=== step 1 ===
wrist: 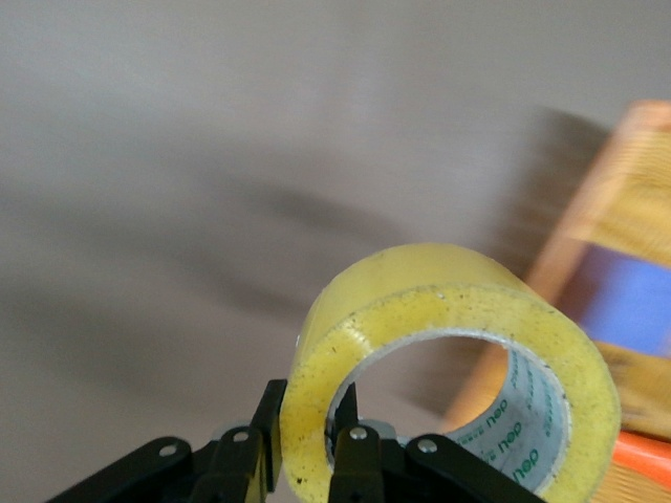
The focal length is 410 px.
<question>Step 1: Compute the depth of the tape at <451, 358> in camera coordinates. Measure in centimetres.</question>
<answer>35.7 centimetres.</answer>
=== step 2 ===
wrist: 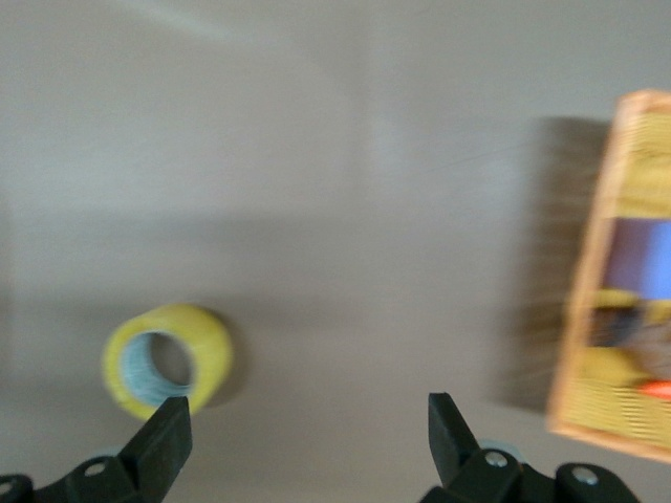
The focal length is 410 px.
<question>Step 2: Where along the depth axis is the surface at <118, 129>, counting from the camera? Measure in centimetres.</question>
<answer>41.1 centimetres.</answer>
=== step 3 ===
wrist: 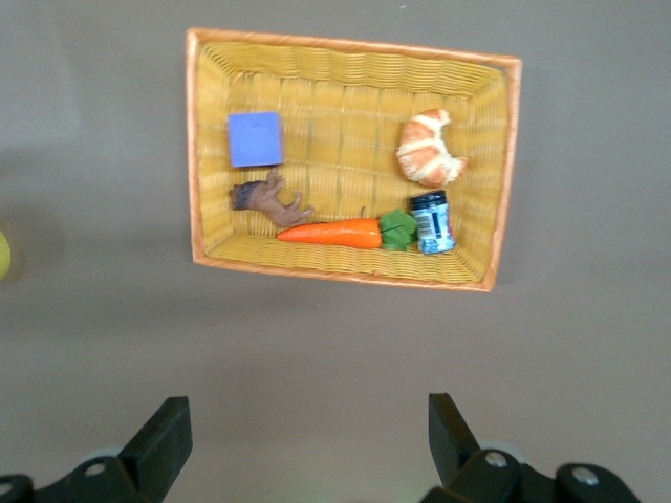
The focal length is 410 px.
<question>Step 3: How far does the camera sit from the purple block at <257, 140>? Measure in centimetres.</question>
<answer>48.9 centimetres.</answer>
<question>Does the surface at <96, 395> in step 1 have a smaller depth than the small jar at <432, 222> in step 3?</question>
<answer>Yes.</answer>
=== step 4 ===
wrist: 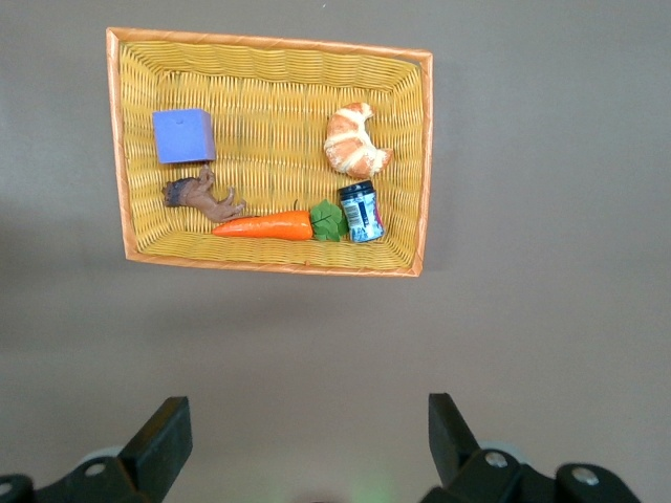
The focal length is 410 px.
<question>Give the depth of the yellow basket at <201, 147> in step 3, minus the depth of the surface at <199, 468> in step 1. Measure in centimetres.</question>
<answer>38.7 centimetres.</answer>
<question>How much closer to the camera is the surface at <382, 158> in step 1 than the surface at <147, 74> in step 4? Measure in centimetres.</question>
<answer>17.9 centimetres.</answer>
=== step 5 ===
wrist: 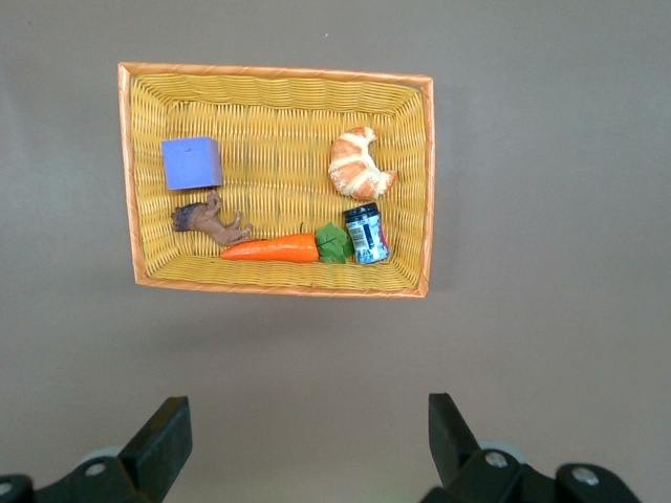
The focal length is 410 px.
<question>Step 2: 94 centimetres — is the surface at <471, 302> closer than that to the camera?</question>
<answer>Yes.</answer>
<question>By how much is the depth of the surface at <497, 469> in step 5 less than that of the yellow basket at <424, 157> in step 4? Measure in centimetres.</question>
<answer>41.7 centimetres.</answer>
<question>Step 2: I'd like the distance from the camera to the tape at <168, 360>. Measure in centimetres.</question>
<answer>42.8 centimetres.</answer>
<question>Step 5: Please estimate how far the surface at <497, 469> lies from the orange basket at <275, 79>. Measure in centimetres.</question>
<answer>50.1 centimetres.</answer>
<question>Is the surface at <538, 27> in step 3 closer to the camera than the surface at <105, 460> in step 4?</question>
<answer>No.</answer>
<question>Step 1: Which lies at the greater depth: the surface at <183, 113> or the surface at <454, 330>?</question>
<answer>The surface at <183, 113>.</answer>
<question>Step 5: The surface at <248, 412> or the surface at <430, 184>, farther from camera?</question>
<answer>The surface at <248, 412>.</answer>
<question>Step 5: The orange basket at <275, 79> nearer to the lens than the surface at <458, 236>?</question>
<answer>Yes.</answer>
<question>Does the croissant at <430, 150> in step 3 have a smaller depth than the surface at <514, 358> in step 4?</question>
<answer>Yes.</answer>
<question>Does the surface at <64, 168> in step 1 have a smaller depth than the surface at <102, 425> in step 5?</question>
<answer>Yes.</answer>
